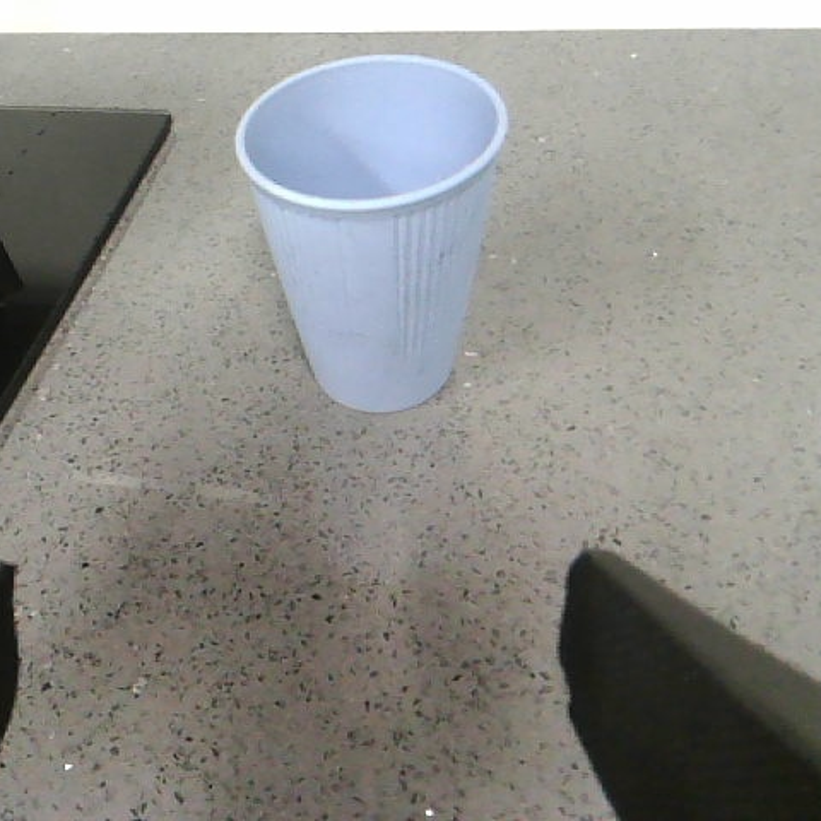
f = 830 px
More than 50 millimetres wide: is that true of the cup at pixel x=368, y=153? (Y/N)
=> Y
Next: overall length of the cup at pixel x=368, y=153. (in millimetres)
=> 117
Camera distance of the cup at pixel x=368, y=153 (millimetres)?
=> 300
